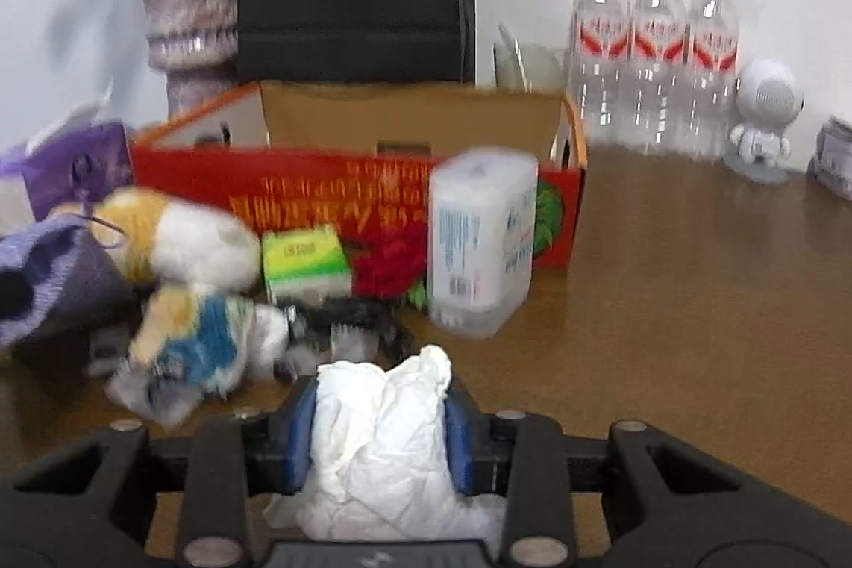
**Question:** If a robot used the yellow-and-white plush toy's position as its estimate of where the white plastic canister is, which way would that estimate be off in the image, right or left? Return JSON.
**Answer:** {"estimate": "left"}

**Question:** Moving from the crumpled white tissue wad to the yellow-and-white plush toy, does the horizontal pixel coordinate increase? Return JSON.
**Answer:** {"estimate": "no"}

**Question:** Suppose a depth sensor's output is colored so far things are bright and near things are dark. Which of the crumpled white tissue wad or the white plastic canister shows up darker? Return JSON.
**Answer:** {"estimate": "the crumpled white tissue wad"}

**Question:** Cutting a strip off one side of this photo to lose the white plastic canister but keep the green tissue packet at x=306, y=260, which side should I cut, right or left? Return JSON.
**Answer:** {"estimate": "right"}

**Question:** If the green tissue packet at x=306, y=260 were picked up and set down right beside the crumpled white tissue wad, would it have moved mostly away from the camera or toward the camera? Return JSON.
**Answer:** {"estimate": "toward the camera"}

